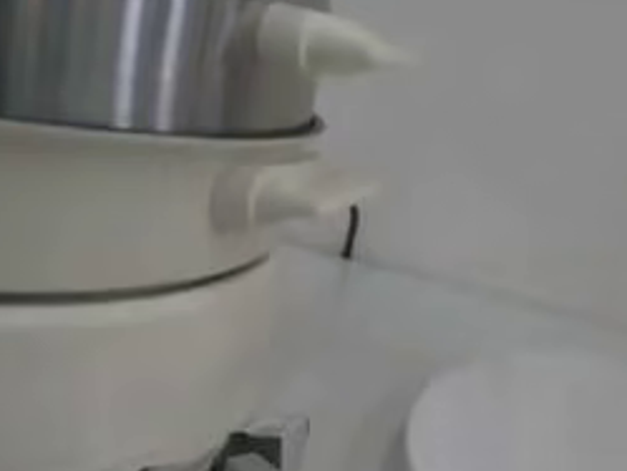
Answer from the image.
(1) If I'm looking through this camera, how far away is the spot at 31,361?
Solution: 284 mm.
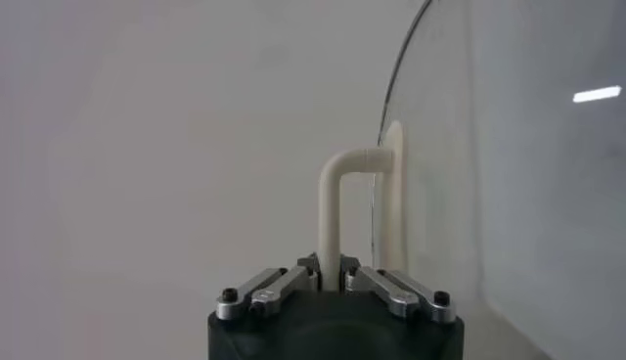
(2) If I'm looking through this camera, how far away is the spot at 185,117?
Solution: 590 mm.
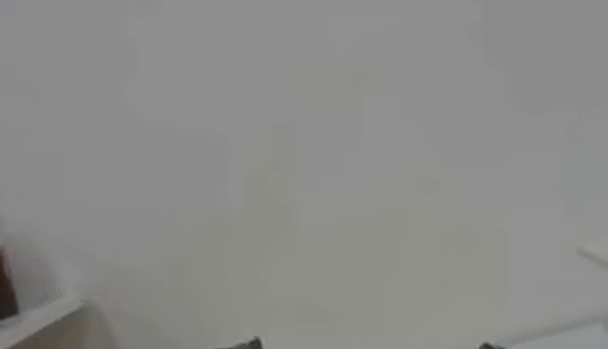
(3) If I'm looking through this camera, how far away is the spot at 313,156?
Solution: 680 mm.
